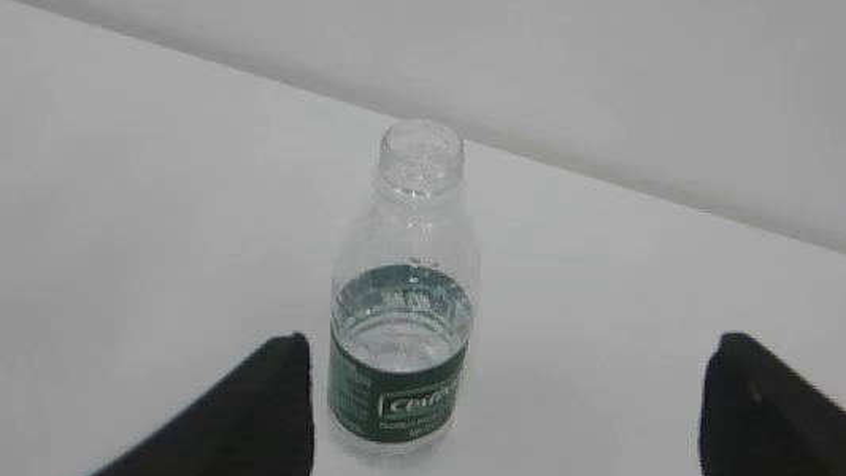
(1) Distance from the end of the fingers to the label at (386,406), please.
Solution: 8.7 inches
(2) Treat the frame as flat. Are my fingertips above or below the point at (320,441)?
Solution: above
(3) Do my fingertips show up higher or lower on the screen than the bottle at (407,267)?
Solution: lower
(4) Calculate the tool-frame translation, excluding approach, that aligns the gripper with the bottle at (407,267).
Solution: 1.3 inches to the left, then 2.9 inches down
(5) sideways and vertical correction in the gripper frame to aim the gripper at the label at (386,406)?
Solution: 1.8 inches to the left, then 5.5 inches down
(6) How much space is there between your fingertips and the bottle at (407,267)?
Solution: 7.1 inches
